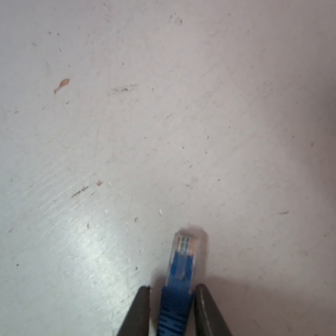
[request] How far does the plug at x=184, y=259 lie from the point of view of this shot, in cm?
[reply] Looks like 9.2cm.
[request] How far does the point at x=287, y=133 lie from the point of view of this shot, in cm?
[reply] Looks like 10.0cm.
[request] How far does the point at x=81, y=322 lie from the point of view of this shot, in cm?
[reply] Looks like 10.2cm.
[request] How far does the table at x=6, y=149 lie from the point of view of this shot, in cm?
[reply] Looks like 12.0cm.
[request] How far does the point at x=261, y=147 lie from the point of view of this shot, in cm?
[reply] Looks like 10.1cm.
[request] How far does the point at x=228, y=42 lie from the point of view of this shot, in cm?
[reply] Looks like 11.0cm.
